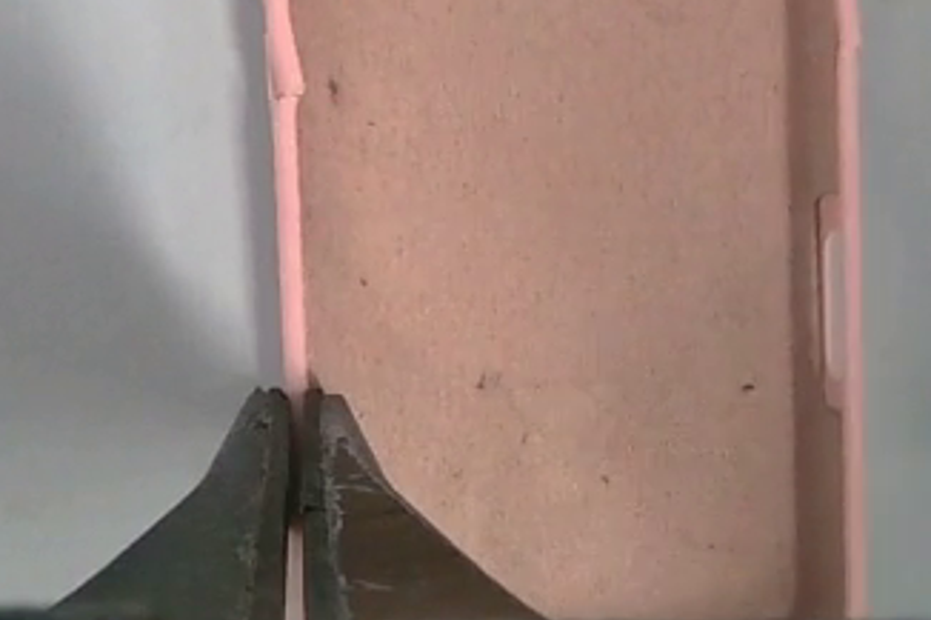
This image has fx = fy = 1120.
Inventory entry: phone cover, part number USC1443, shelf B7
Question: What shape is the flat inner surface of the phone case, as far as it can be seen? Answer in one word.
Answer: Rectangular

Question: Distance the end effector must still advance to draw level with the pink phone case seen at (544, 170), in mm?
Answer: 30mm

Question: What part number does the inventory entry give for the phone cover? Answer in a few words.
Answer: USC1443

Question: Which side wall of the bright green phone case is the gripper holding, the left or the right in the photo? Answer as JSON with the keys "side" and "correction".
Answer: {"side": "left", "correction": "The phone case is pink, not bright green."}

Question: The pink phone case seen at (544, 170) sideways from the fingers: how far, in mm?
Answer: 34mm right

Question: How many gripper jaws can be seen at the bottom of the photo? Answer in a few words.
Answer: Two jaws

